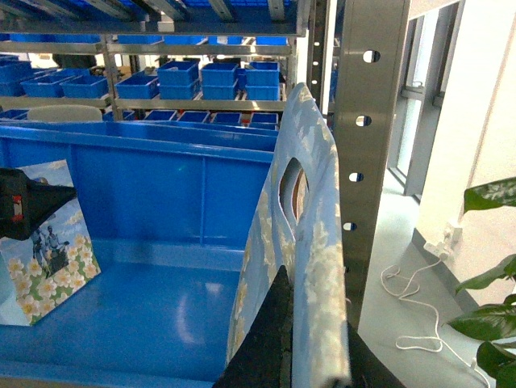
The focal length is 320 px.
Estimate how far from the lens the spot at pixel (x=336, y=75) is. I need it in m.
0.258 m

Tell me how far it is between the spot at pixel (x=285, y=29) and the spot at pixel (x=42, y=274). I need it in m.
0.866 m

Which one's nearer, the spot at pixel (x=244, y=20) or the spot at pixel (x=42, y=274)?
the spot at pixel (x=42, y=274)

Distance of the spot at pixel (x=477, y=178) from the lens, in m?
1.352 m

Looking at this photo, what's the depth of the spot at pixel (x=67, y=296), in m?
0.377 m

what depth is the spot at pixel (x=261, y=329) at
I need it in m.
0.071 m

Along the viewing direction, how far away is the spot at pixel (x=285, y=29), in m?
0.924 m

